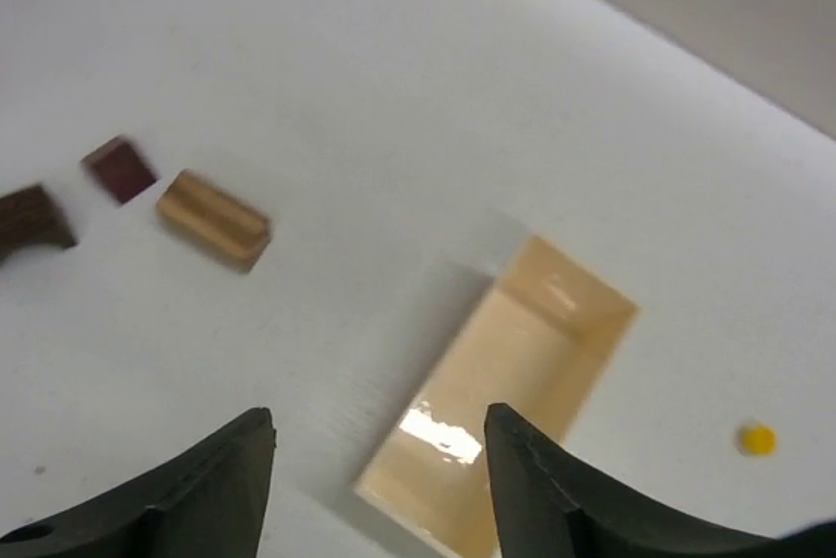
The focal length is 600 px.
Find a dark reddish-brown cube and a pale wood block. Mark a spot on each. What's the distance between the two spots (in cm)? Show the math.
Dark reddish-brown cube: at (118, 167), depth ~ 35.6 cm
Pale wood block: at (214, 217), depth ~ 34.0 cm
Difference across the image ~ 7.2 cm
Depth difference = 35.6 - 34.0 = 1.6 cm
Distance = sqrt(difference across the image**2 + depth difference**2) = sqrt(7.2**2 + 1.6**2) = 7.4 cm
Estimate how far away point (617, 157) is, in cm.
42.0
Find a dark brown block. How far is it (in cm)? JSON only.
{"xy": [5, 229], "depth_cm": 32.2}
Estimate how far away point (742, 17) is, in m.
0.408
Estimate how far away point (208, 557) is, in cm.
9.8
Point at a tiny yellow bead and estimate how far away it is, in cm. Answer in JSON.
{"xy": [758, 438], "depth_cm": 37.3}
